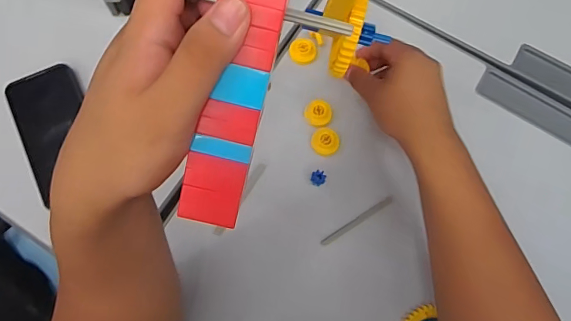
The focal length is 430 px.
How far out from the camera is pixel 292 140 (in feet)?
1.632

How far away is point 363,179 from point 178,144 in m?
0.321

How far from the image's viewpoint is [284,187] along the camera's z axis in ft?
1.606

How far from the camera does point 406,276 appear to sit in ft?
1.524

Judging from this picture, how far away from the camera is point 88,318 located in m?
0.323

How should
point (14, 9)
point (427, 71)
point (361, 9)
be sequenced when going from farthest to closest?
point (14, 9), point (427, 71), point (361, 9)

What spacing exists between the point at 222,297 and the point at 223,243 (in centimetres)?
5.8

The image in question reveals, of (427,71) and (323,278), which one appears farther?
(323,278)

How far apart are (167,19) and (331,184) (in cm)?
31.6

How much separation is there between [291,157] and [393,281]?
0.577ft

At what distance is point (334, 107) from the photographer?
1.685 feet

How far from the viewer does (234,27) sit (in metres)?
0.193

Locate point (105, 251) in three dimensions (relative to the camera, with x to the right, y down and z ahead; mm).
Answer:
(-111, 56, 264)

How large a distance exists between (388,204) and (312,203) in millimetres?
88

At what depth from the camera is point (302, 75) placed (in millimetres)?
519

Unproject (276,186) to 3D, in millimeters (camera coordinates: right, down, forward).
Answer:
(-10, 30, 489)

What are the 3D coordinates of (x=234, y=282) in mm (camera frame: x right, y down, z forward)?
(-55, 133, 467)

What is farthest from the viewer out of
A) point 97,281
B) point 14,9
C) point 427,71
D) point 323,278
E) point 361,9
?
point 14,9

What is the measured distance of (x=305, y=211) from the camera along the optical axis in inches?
19.10

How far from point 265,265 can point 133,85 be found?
0.314 metres

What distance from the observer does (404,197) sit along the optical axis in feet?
1.609

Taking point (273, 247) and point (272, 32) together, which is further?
point (273, 247)

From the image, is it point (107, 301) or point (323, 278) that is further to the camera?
point (323, 278)
